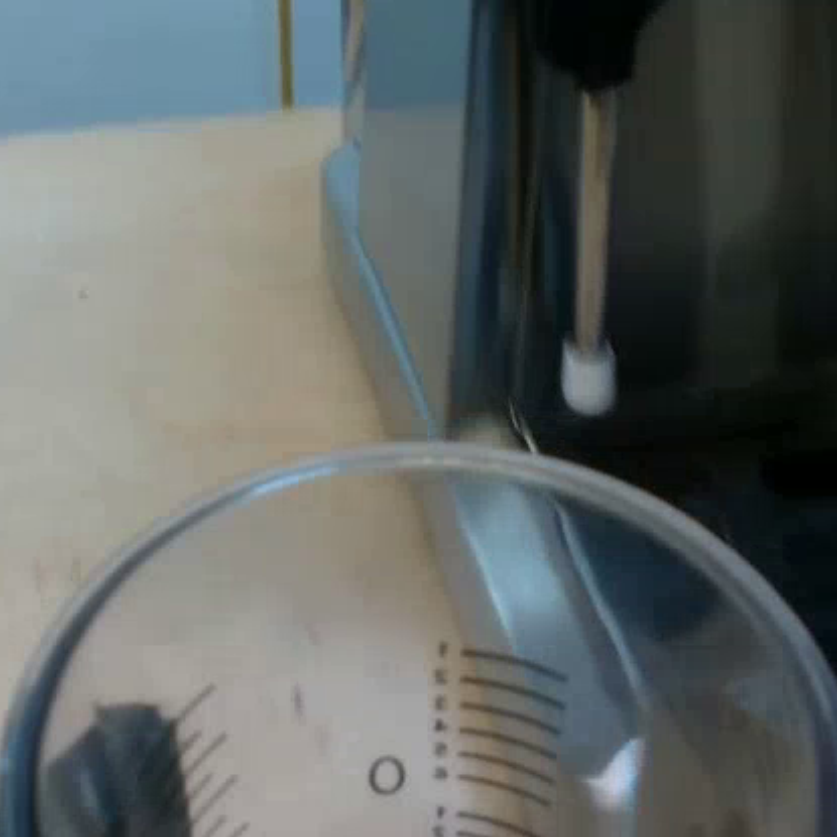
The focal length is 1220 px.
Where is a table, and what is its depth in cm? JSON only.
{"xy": [21, 364], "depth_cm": 45.3}
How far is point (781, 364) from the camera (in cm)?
36.2
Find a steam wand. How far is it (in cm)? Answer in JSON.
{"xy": [591, 245], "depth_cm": 28.7}
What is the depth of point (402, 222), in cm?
36.5
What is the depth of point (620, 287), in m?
0.325
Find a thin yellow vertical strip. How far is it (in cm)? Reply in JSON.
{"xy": [285, 53], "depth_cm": 99.9}
